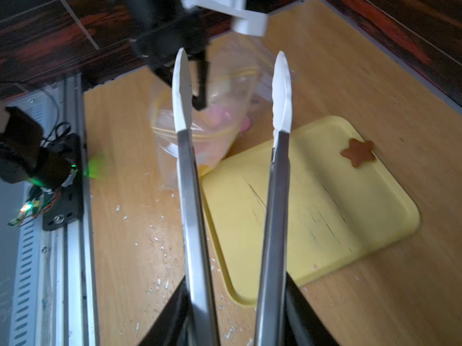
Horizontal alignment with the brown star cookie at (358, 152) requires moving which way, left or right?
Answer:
right
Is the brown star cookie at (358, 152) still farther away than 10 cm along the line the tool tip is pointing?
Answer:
yes
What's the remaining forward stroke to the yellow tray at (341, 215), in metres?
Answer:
approximately 0.184 m
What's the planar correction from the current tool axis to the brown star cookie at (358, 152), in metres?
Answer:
0.218 m to the right, 0.036 m down
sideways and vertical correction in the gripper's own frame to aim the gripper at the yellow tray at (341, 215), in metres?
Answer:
0.171 m to the right, 0.108 m down
